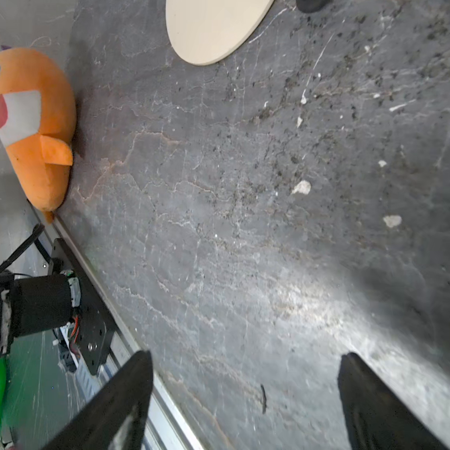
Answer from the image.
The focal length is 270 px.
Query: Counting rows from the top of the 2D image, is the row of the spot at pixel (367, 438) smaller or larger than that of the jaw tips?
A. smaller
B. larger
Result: B
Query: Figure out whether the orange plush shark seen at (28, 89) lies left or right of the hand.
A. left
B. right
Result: A
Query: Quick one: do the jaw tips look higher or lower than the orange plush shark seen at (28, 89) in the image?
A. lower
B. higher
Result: A
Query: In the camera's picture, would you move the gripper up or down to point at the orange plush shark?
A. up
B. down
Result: A
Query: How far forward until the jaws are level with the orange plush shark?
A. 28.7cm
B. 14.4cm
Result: A
